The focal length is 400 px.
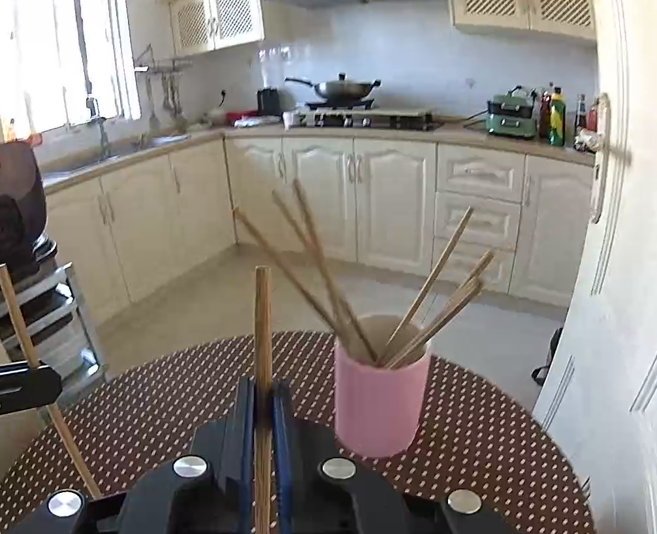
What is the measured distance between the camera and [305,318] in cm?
173.9

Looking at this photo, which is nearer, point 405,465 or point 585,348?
point 405,465

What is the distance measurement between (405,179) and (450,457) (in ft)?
5.228

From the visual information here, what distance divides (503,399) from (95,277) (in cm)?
164.2

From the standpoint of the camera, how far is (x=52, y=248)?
2.660ft

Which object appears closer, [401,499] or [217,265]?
[401,499]

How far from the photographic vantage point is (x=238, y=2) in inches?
78.14

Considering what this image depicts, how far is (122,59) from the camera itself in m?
2.016

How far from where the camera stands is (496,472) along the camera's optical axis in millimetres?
304

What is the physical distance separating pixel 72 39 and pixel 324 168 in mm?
1660

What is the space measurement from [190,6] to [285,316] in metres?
2.063

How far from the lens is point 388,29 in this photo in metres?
1.944

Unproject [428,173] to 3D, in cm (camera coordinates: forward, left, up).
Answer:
(173.2, -45.3, 41.4)

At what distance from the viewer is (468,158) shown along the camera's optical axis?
1.619 metres

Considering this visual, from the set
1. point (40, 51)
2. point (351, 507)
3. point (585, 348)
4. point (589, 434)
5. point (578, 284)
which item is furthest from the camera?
point (40, 51)

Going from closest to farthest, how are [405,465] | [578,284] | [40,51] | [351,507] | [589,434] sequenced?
[351,507], [405,465], [589,434], [578,284], [40,51]

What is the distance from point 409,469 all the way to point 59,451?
0.344 m

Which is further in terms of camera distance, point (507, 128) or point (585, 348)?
point (507, 128)

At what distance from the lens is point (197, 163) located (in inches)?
78.82

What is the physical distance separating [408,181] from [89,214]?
4.578 ft

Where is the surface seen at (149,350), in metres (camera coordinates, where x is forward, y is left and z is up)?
(1.507, 0.721, -0.338)

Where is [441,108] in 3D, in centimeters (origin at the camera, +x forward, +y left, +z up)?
(202.6, -63.4, 85.3)

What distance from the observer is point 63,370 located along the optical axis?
877mm
